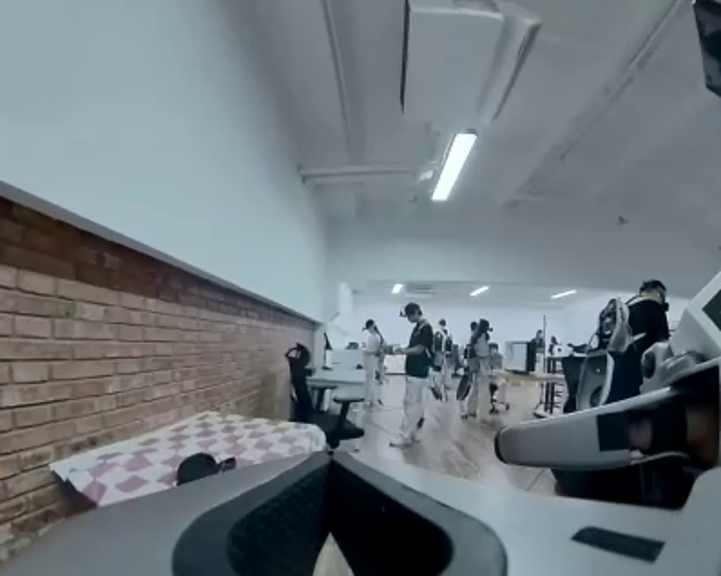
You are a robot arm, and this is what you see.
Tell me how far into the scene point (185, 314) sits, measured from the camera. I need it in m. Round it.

Approximately 1.08 metres.

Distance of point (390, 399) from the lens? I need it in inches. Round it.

Roughly 180 inches.

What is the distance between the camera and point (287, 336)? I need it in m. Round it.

Depth: 2.60 metres.

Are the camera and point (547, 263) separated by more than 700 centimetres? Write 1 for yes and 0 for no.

0

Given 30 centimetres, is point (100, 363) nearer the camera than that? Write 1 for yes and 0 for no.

0

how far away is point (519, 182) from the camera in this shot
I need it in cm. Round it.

Maybe 318 centimetres.

